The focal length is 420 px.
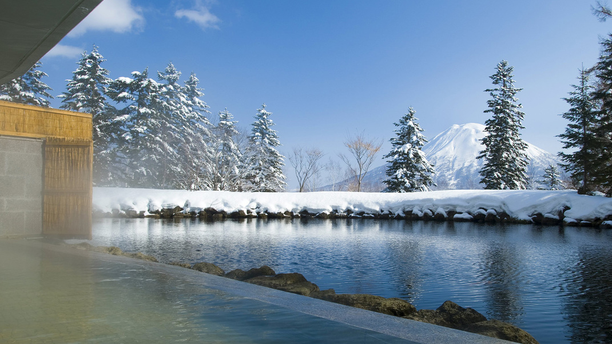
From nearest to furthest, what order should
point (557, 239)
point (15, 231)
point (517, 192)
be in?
point (15, 231)
point (557, 239)
point (517, 192)

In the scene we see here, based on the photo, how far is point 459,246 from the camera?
11.1 metres

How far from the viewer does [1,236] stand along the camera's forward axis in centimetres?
846

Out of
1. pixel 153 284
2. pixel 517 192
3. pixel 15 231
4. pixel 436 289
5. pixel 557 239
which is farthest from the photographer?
pixel 517 192

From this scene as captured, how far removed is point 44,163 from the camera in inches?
351

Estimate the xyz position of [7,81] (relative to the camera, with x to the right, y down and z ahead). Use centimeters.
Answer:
(-282, -86, 419)

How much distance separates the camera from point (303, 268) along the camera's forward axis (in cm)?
790

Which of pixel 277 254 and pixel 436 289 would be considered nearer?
pixel 436 289

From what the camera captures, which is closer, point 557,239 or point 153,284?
point 153,284

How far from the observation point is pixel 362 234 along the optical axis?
14762 millimetres

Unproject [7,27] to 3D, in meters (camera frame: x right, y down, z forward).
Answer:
(-1.98, -0.96, 2.93)

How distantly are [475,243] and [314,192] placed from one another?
1500cm

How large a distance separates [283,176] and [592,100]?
80.1 ft

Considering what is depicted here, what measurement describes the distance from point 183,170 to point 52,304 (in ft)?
97.8

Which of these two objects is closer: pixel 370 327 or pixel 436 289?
pixel 370 327

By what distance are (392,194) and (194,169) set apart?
47.4ft

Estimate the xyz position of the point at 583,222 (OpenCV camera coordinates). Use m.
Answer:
(11.99, 2.16, 17.61)

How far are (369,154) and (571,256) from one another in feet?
99.4

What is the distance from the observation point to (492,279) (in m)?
6.80

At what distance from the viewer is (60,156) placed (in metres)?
9.09

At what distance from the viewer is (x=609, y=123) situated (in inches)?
796

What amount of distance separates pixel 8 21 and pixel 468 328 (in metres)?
4.12

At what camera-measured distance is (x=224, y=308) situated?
308 cm
